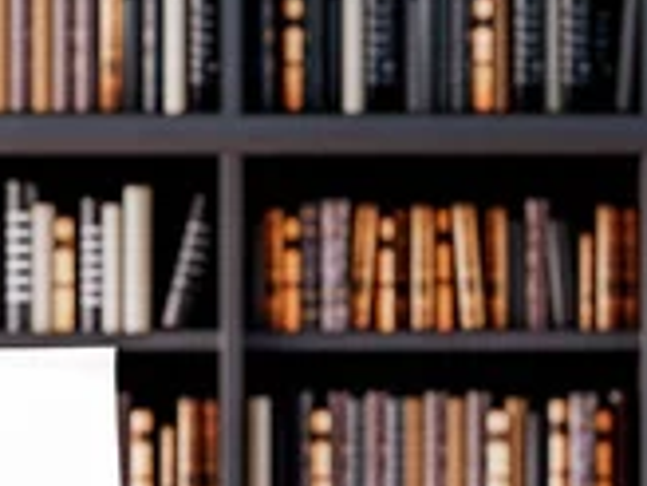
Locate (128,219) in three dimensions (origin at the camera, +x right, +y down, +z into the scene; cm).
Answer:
(-32, -4, 473)

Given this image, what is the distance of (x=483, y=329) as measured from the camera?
4.72 m

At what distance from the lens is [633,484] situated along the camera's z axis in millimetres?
4739

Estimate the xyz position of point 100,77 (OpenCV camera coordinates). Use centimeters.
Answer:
(-37, -27, 473)

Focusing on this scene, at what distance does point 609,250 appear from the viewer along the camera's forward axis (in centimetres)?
469

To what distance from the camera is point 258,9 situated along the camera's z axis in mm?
4777

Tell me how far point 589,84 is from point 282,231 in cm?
57

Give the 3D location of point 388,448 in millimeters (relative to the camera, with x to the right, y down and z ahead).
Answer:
(108, 341, 4713)

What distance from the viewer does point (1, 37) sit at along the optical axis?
474 centimetres

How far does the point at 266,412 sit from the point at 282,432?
0.05 metres

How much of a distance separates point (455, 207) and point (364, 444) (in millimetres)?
422

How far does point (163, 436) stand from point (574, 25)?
0.96 meters

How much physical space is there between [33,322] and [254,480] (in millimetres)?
451

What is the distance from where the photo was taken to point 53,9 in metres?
4.74

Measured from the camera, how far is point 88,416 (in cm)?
222

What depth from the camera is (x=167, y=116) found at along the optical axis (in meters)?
4.68

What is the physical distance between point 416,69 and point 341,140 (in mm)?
190

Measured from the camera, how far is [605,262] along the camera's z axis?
4693 mm
